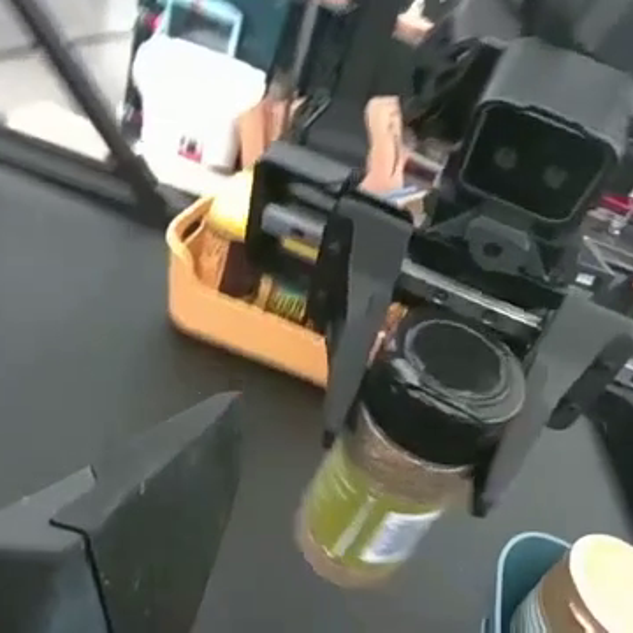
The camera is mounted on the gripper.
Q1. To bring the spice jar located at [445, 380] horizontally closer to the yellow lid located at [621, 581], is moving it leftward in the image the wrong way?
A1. Yes

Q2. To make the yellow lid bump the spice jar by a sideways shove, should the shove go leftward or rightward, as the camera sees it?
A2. Leftward

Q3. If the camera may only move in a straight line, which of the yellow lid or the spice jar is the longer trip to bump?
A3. The yellow lid

